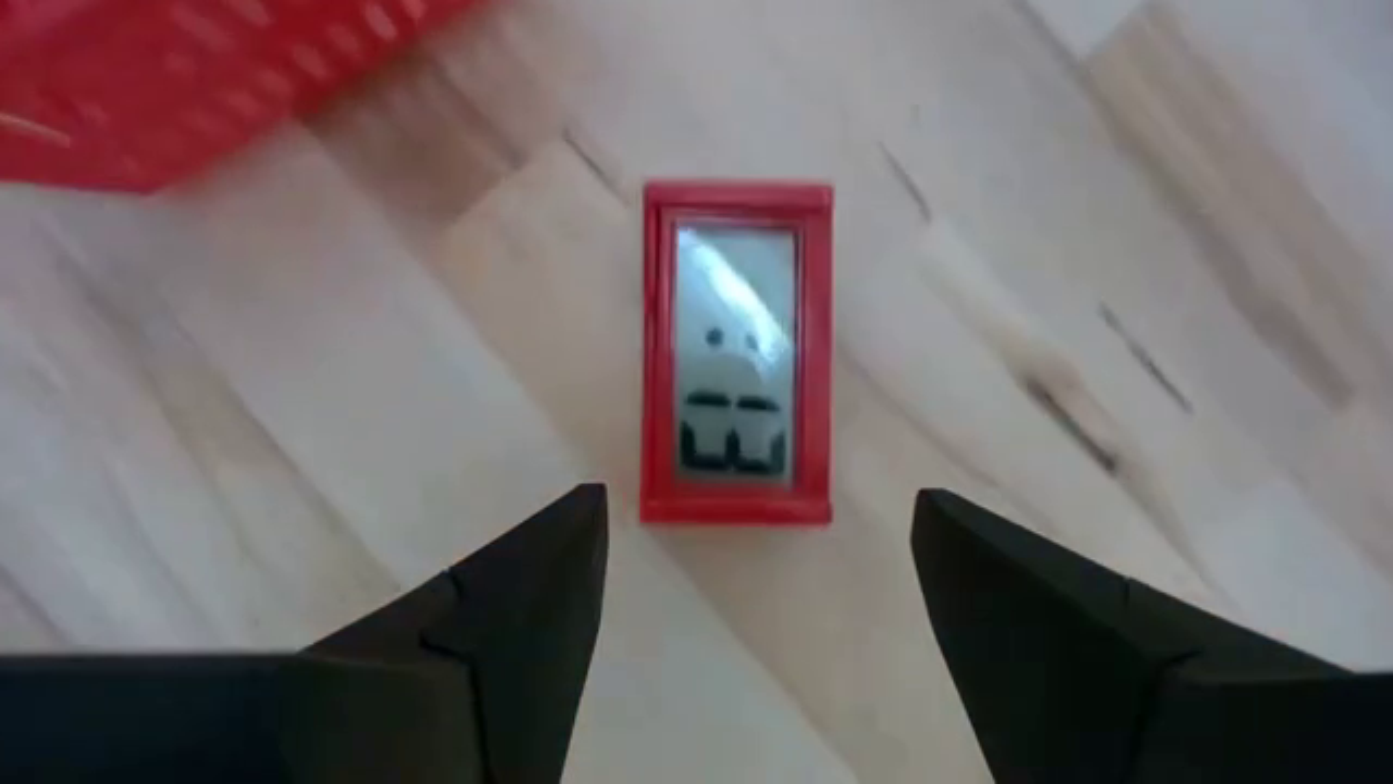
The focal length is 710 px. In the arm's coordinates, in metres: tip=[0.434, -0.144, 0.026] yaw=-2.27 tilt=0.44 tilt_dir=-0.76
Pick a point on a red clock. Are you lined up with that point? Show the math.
Red clock: pixel (738, 351)
Spot straight below the gripper: (751, 505)
Offset right in the image ≈ -0.002 m
Offset up in the image ≈ 0.029 m
Image right, in the arm's axes = (cos(yaw), sin(yaw)) = (cos(-2.27), sin(-2.27)) = (-0.644, -0.765)
Image up, in the arm's axes = (-sin(yaw), cos(yaw)) = (0.765, -0.644)
Move = offset right × image right + offset up × image up = -0.002 × (-0.644, -0.765) + 0.029 × (0.765, -0.644) = (0.023, -0.017) m
New position = tip + move = (0.434, -0.144) + (0.023, -0.017) = (0.457, -0.161) m
Length of the move = √(0.023² + (-0.017)²) = 0.029 m
Lined up (within 0.02 m)? 0.029 ≥ 0.02, so no
